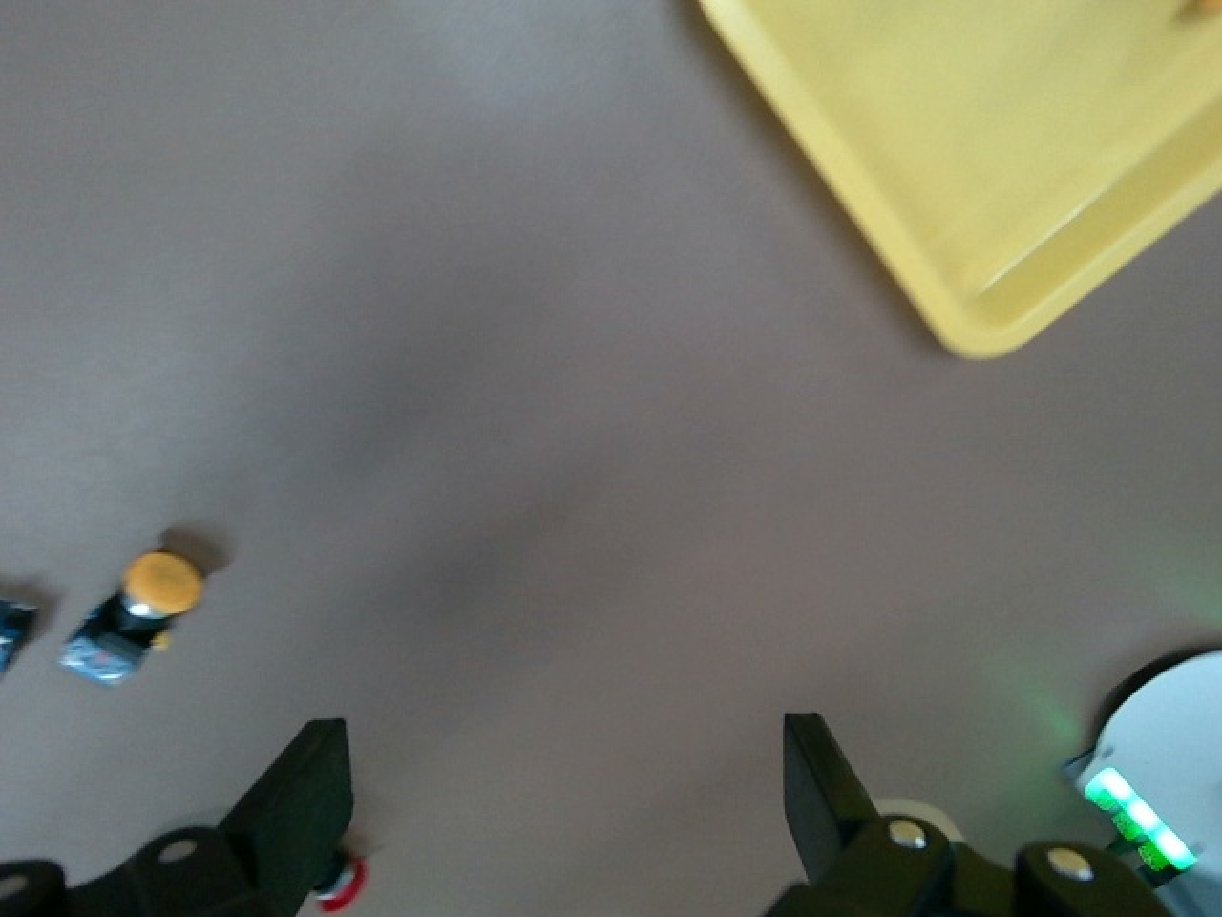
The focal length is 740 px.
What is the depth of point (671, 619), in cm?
47.7
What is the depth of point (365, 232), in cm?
34.7
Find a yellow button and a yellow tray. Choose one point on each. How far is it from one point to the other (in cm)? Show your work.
Yellow button: at (163, 581), depth ≈ 39.2 cm
Yellow tray: at (1007, 144), depth ≈ 36.6 cm
Gap in the image plane ≈ 49.1 cm
Depth gap = 39.2 − 36.6 = 2.6 cm
Straight-line distance = √(gap in the image plane² + depth gap²) = √(49.1² + 2.6²) = 49.2 cm
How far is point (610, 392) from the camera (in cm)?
39.9
